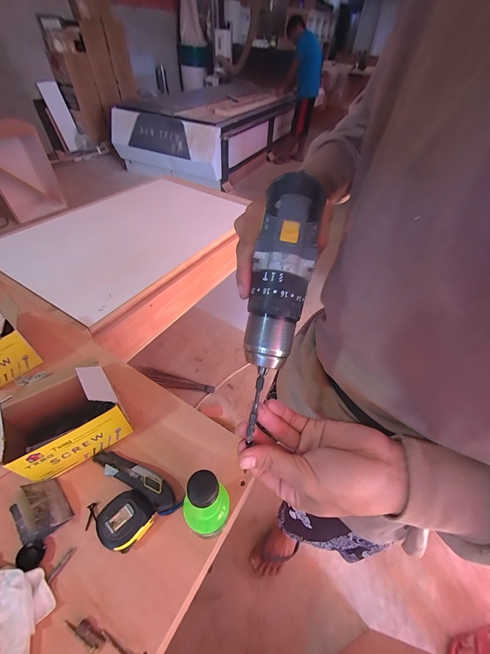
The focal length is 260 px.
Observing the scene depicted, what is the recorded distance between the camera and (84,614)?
315 millimetres

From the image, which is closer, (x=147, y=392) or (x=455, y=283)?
(x=455, y=283)

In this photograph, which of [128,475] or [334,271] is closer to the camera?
[334,271]

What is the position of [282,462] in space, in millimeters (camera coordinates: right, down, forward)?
(32, 116, 222)

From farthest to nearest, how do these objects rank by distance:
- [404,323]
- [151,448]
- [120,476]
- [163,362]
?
[163,362], [151,448], [120,476], [404,323]

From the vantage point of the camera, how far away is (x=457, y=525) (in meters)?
0.19

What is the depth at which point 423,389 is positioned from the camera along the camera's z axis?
21.6cm

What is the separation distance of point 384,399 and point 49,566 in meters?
0.48

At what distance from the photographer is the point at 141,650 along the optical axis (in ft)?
0.98

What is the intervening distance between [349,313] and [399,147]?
146 millimetres

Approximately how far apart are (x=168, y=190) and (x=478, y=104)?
4.766ft

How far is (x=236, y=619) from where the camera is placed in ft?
2.76

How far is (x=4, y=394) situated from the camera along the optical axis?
50.7cm

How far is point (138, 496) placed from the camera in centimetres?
38.2

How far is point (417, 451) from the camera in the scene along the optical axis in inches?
8.49

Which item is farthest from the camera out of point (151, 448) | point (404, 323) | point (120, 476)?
point (151, 448)

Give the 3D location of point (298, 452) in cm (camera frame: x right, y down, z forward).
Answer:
(5.3, 12.3, 25.3)

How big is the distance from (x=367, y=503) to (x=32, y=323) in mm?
773

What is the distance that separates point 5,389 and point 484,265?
0.72m

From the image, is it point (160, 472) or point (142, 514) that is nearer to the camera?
point (142, 514)

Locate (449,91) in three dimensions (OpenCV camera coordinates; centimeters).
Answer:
(12.8, -14.8, 16.9)

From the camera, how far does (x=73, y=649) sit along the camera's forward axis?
299 millimetres

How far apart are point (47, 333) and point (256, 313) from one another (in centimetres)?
63.3
